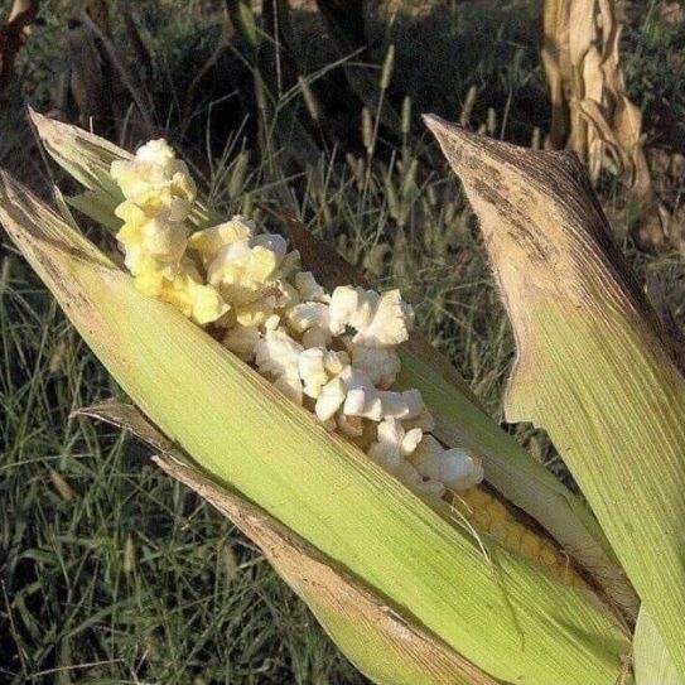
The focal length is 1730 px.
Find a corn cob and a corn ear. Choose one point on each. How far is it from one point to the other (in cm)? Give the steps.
Corn cob: pixel (308, 341), depth ~ 44.5 cm
Corn ear: pixel (415, 370), depth ~ 47.7 cm
Gap across the image ~ 2.9 cm
Depth gap = 47.7 - 44.5 = 3.2 cm
Straight-line distance = sqrt(gap across the image**2 + depth gap**2) = sqrt(2.9**2 + 3.2**2) = 4.3 cm
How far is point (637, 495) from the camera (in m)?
0.419
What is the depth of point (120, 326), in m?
0.448
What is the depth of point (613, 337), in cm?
41.7
